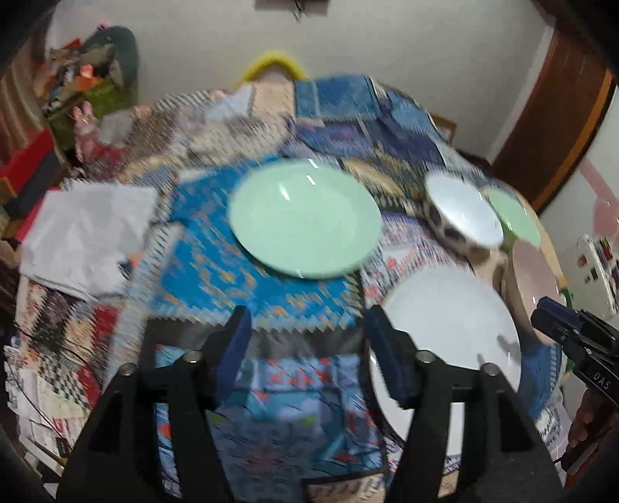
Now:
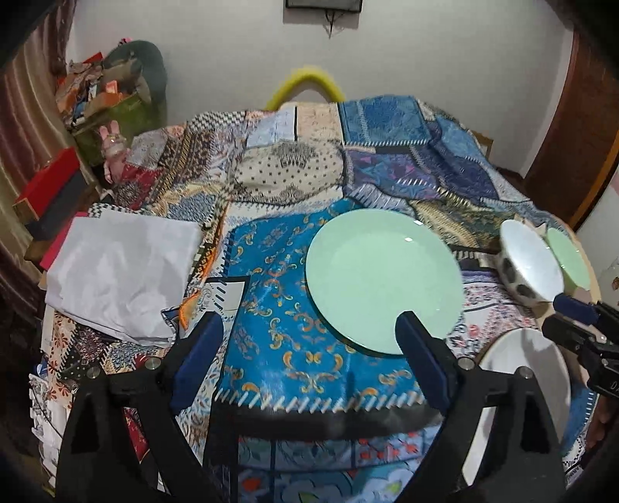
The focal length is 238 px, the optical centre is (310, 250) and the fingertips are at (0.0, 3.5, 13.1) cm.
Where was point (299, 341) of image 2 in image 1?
[218, 263]
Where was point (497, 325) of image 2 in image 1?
[418, 262]
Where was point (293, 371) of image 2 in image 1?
[208, 287]
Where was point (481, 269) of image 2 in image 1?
[407, 214]
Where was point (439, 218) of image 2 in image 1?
[367, 171]
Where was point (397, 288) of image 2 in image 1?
[312, 223]
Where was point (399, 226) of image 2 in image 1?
[314, 170]
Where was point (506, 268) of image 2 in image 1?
[432, 213]
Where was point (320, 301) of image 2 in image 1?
[239, 231]
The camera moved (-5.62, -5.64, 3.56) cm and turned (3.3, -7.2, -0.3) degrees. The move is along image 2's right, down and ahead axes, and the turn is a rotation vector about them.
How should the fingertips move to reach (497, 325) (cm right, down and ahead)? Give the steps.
Same point in image 1: (418, 262)
Lens distortion: too large to triangulate
Depth ≈ 19.7 cm
Right of the camera ≈ 21.1 cm
Down from the camera ≈ 8.5 cm
From the fingertips = (right, down, depth) − fingertips = (21.1, 8.5, 19.7) − (0.0, 3.5, 13.1) = (21.1, 5.0, 6.6) cm
Between the fingers? no
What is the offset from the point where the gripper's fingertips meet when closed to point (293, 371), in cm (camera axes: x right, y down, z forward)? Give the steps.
Same point in image 1: (208, 287)
Lens distortion: too large to triangulate
Depth ≈ 18.5 cm
Right of the camera ≈ -1.5 cm
Down from the camera ≈ 10.4 cm
From the fingertips = (right, down, depth) − fingertips = (-1.5, 10.4, 18.5) − (0.0, 3.5, 13.1) = (-1.5, 6.9, 5.4) cm
Between the fingers? no
